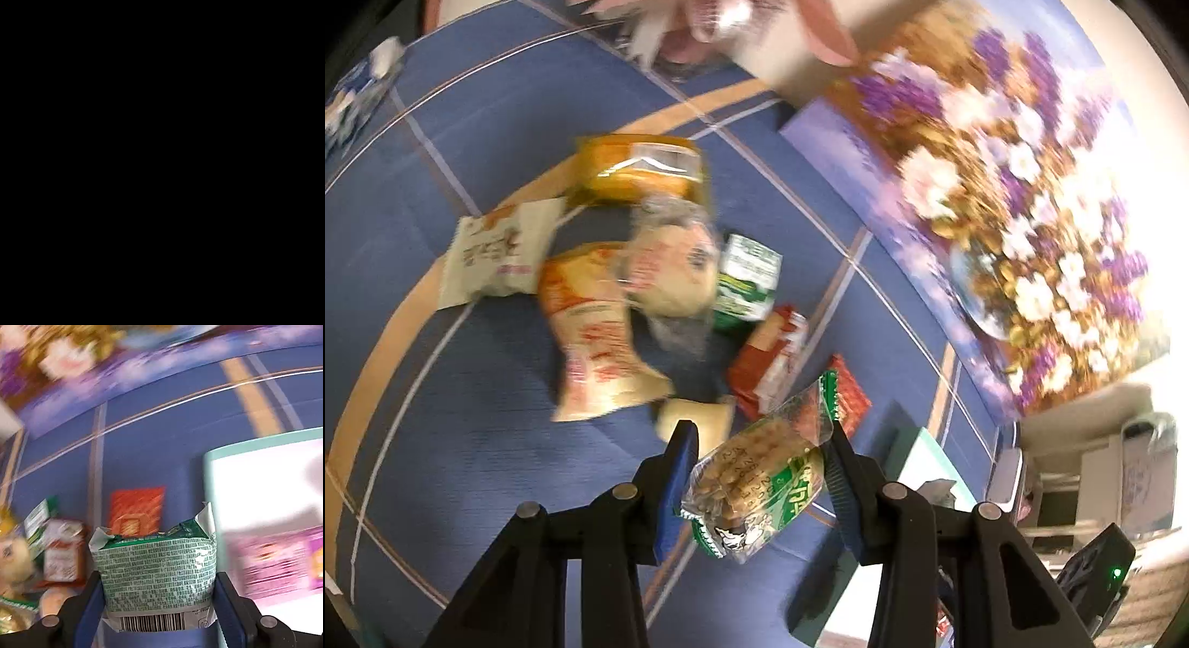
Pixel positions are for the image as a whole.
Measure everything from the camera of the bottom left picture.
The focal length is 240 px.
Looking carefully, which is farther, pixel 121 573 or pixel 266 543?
pixel 266 543

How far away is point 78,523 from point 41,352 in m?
0.263

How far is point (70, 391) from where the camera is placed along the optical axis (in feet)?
1.103

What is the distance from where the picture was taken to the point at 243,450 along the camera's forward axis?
0.202m

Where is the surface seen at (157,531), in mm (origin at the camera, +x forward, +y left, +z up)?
(217, 4, -41)

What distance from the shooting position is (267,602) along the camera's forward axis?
0.440ft

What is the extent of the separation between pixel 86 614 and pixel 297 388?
308 mm

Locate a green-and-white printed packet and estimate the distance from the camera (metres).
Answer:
(156, 572), 0.104 metres

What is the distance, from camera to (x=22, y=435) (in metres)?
0.443

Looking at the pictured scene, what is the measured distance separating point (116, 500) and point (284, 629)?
215 millimetres

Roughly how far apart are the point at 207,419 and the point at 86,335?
8.16 inches

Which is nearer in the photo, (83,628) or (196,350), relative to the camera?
(83,628)

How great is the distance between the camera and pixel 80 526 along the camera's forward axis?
24.0 centimetres

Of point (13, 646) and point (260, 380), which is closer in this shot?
point (13, 646)

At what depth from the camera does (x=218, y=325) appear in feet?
0.863

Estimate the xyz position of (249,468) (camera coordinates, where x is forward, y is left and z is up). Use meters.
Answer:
(0.213, -0.084, 0.018)

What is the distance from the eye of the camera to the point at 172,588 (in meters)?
0.102

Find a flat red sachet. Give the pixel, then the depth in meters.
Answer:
(136, 509), 0.235 meters

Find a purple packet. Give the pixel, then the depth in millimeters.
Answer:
(305,557), 130 millimeters

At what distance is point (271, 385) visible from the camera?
0.253 meters
